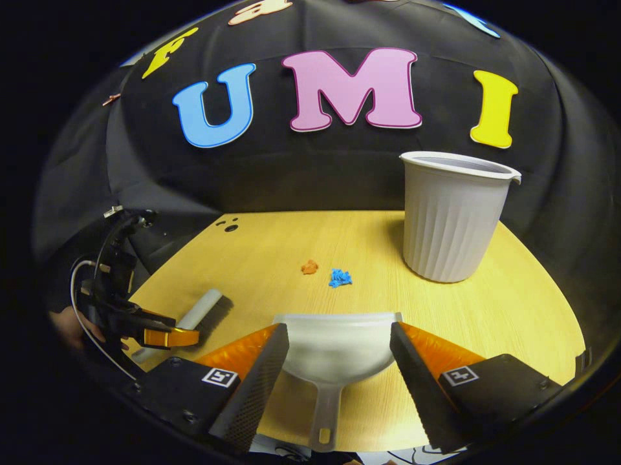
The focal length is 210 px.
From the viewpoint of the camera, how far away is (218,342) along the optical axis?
0.933 feet

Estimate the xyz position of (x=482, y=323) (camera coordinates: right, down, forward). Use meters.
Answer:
(0.281, 0.174, 0.222)

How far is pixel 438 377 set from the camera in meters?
0.06

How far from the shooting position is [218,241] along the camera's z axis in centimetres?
60.9

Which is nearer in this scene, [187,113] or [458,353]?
[458,353]

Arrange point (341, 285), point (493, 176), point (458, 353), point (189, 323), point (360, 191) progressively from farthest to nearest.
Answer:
point (360, 191) > point (341, 285) > point (189, 323) > point (493, 176) > point (458, 353)

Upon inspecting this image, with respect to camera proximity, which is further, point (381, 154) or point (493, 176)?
point (381, 154)

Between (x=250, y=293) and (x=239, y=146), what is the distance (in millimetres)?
494

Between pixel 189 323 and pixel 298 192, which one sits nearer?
pixel 189 323

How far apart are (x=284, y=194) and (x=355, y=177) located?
0.24 metres

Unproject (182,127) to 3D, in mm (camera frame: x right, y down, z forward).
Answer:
(-466, -414, 533)

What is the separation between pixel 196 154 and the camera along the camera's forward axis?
1.990 feet

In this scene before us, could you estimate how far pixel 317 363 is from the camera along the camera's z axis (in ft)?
0.78

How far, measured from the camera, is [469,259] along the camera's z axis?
0.28 m

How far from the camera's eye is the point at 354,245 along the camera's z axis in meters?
0.50

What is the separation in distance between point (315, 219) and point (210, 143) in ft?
1.52

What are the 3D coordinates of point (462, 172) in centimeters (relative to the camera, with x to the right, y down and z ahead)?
(19.7, -9.4, 20.9)

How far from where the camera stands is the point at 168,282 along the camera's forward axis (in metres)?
0.45

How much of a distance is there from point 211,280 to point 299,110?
0.54 meters

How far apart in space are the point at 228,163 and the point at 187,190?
0.817 ft

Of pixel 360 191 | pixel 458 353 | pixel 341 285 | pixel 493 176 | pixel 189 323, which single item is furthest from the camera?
pixel 360 191

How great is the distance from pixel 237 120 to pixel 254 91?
0.379 ft

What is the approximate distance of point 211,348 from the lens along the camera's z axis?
0.27m
